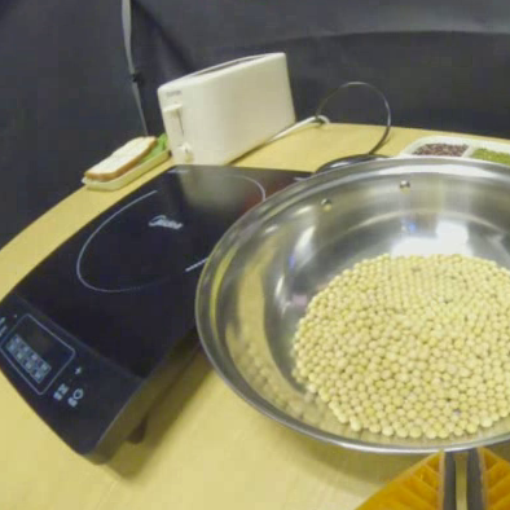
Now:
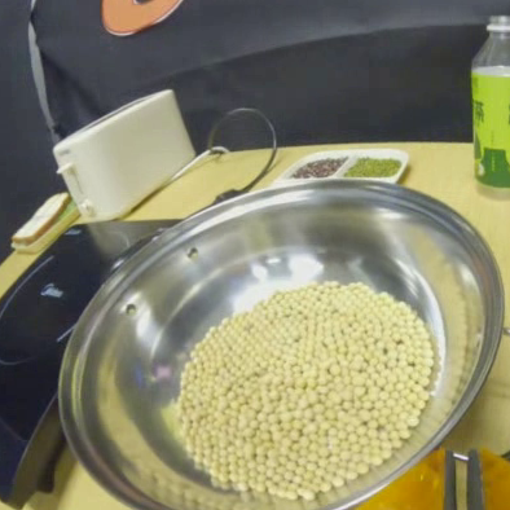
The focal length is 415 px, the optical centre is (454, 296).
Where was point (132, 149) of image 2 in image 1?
[242, 102]
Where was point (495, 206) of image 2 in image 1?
out of view
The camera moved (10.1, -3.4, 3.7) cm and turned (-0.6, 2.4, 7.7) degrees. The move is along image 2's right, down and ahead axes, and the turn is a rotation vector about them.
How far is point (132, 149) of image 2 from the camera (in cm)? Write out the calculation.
Match in image 1: (242, 102)
Lens distortion: too large to triangulate
Depth by eye ≈ 43.4 cm
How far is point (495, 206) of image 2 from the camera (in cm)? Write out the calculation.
Match in image 1: out of view, so can't triangulate
Depth by eye ≈ 41.9 cm
